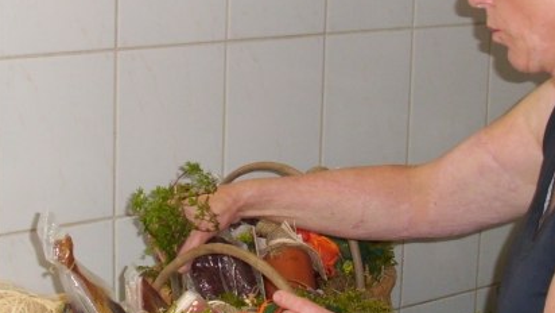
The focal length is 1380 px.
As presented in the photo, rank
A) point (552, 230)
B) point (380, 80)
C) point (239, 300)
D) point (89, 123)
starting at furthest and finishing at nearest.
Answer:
point (380, 80), point (89, 123), point (239, 300), point (552, 230)

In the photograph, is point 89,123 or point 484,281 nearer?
point 89,123

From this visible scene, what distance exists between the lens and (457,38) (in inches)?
91.1

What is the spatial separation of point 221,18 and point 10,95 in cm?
35

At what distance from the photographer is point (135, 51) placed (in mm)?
1886

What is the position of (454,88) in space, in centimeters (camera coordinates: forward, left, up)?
(233, -30, 11)

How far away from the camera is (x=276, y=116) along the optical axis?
2.07 meters

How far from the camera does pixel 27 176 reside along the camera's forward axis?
181 cm

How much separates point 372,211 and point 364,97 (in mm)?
436

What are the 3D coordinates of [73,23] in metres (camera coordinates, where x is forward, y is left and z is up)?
(1.82, 0.27, 0.17)

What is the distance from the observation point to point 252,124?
2046 mm

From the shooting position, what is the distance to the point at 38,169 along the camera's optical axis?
1823mm

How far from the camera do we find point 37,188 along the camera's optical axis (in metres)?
1.83

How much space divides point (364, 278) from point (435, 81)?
60cm

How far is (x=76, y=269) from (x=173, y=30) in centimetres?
48

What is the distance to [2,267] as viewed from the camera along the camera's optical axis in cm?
182

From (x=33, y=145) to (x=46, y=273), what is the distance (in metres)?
0.18

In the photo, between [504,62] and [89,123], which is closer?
[89,123]

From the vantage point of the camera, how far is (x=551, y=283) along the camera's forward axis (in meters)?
1.26

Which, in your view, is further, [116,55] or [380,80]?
[380,80]

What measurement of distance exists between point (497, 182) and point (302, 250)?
26 cm

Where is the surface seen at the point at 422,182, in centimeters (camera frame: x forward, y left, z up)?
(179, -19, -3)

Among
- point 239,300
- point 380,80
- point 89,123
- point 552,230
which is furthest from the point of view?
point 380,80
